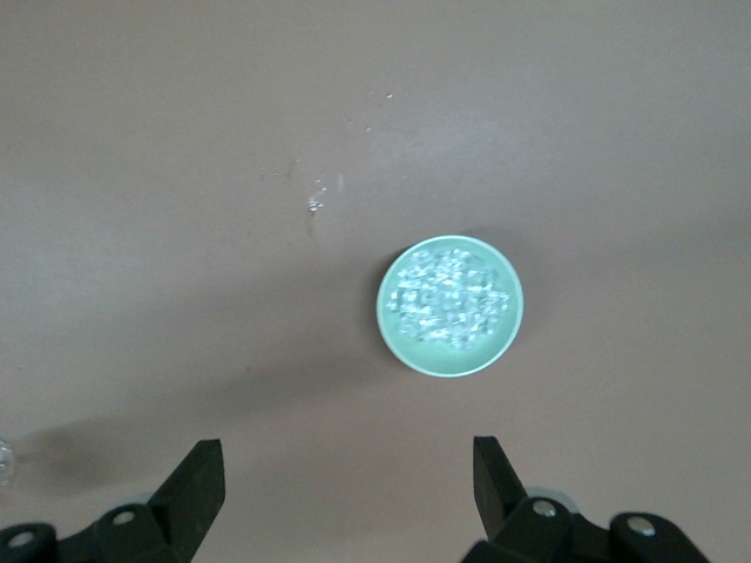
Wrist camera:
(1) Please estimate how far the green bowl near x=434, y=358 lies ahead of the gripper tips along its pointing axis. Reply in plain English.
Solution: Moving straight along its axis, the tool tip reaches the level of the green bowl near x=434, y=358 after 287 millimetres.
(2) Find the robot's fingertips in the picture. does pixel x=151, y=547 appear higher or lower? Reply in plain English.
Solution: Pixel x=151, y=547 is lower in the picture.
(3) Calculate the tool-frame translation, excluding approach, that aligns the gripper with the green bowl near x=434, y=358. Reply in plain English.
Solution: The sideways and vertical offset from the gripper's axis to the green bowl near x=434, y=358 is 70 millimetres right and 49 millimetres down.
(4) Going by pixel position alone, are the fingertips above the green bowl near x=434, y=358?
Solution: No.
